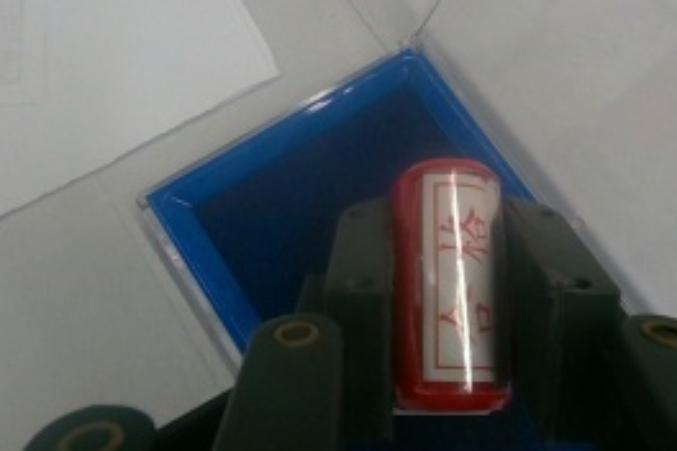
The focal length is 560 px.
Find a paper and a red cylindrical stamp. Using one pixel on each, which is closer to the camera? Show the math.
Paper: at (55, 32), depth ≈ 16.2 cm
Red cylindrical stamp: at (444, 196), depth ≈ 9.8 cm
Depths: 9.8 < 16.2
Closer: red cylindrical stamp
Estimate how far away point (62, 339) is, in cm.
13.8
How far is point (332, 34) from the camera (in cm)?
17.3
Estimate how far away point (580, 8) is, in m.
0.187
